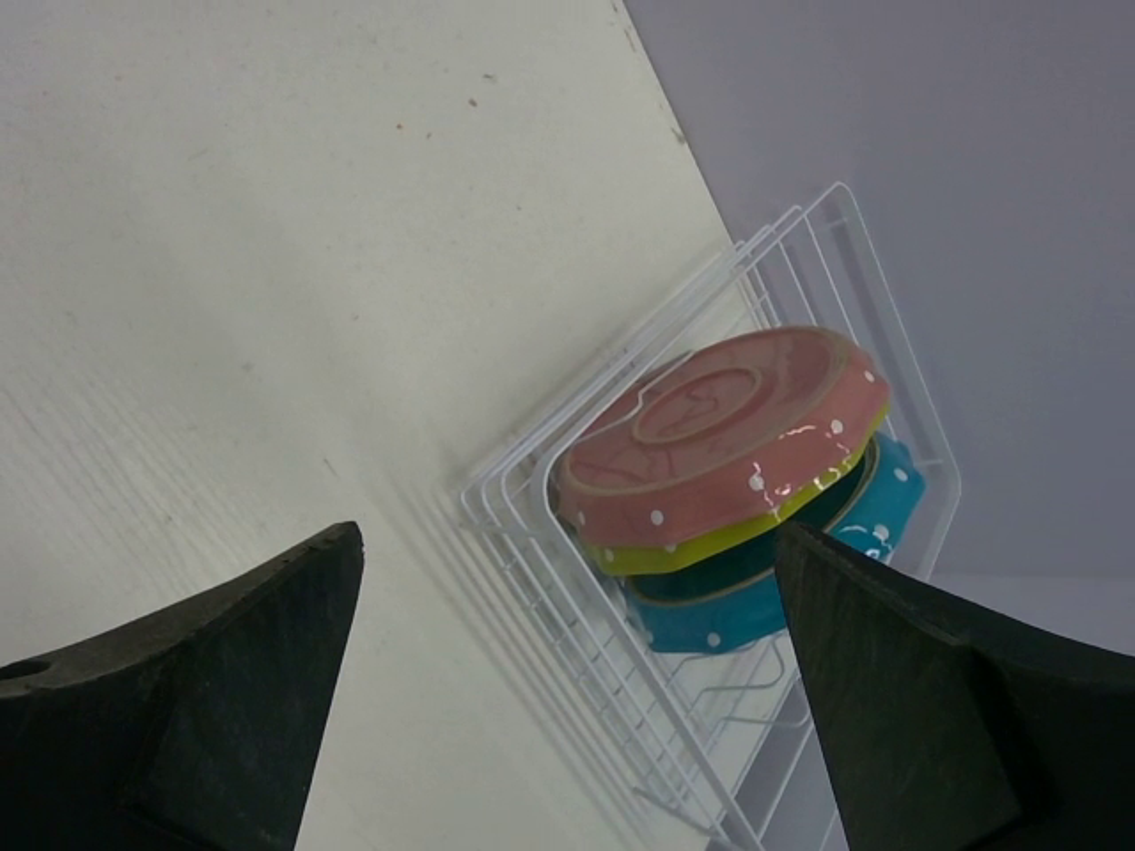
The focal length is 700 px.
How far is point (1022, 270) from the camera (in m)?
0.513
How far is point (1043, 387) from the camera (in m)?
0.550
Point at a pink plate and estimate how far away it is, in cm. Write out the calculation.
Pixel: (719, 435)
Opposite edges: (559, 506), (875, 374)
Apparent span = √((875 − 559)² + (506 − 374)²) = 342 px
Actual span ≈ 18.0 cm
Depth = focal length × actual span ÷ apparent span = 700 × 18.0 ÷ 342 = 36.8 cm
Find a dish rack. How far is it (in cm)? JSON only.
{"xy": [692, 722], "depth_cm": 52.2}
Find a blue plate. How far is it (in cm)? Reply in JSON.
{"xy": [712, 607], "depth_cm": 36.1}
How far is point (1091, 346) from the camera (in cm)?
51.4
